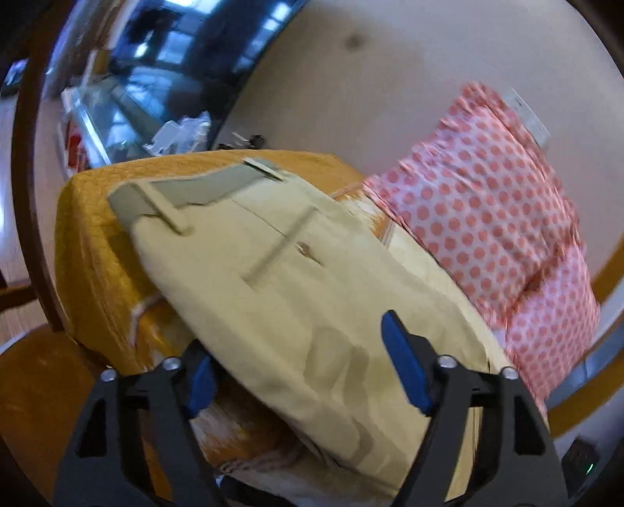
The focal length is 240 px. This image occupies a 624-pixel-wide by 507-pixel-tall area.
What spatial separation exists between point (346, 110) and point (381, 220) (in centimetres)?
38.2

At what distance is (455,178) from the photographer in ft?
1.429

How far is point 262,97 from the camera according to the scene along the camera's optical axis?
0.640m

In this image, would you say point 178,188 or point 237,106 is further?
point 237,106

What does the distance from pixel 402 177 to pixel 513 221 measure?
0.298 meters

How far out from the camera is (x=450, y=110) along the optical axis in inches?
18.15

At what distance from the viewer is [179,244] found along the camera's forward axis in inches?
4.33

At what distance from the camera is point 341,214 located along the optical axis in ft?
0.798

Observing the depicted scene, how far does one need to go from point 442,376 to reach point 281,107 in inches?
30.36

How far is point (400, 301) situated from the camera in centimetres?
18.7

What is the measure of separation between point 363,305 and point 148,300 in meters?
0.134

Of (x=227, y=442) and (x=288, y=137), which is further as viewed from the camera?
(x=288, y=137)

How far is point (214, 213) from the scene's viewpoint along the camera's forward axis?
0.148 metres

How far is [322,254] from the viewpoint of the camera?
181 millimetres

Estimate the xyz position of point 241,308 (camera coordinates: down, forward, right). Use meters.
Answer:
(0.024, 0.106, -0.033)

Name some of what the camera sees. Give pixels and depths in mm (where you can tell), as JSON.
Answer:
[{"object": "orange bedspread", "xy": [93, 250]}, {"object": "pale yellow-beige pants", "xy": [296, 289], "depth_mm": 140}]

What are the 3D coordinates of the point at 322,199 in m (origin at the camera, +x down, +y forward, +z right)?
(-0.059, 0.247, 0.011)

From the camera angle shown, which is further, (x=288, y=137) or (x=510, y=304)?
(x=288, y=137)
